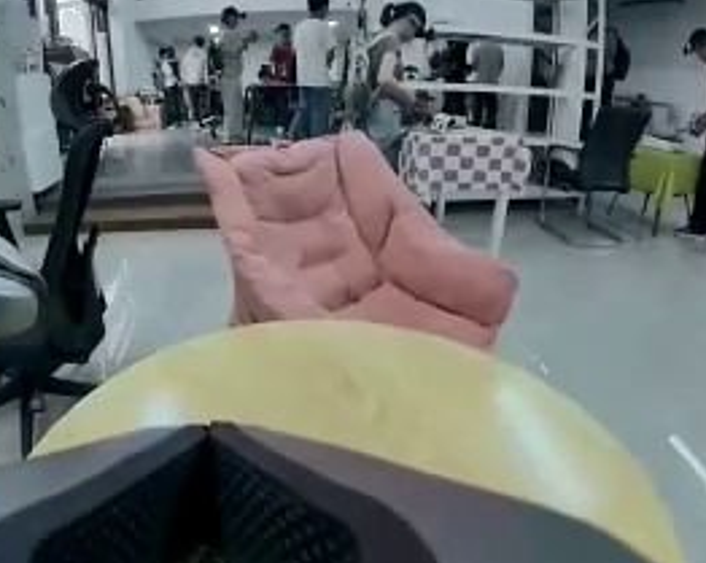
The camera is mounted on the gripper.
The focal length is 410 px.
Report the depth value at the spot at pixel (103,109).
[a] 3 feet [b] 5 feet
a
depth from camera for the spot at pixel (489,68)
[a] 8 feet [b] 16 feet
b
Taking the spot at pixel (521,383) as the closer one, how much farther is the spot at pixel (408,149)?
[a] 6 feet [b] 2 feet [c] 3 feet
a
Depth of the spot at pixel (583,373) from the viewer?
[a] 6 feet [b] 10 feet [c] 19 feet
a
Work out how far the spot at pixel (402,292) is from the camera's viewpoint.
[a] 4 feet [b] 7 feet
a
